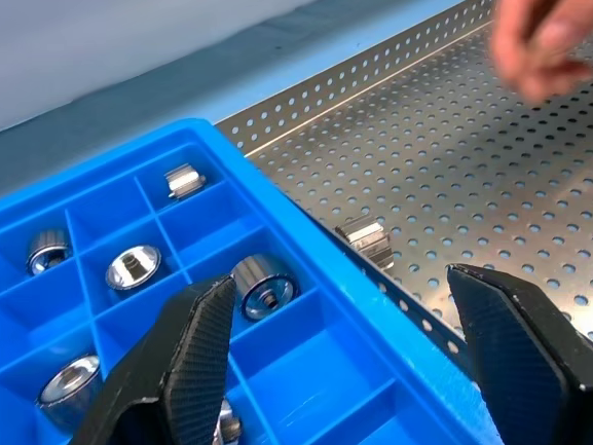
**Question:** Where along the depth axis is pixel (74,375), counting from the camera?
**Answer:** 19.2 cm

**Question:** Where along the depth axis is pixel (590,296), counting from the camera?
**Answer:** 21.5 cm

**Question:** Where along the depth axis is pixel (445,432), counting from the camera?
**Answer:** 13.5 cm

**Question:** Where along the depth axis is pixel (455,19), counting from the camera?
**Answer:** 44.9 cm

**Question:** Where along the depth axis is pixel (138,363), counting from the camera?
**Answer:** 6.8 cm

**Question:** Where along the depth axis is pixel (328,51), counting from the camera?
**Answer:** 50.4 cm

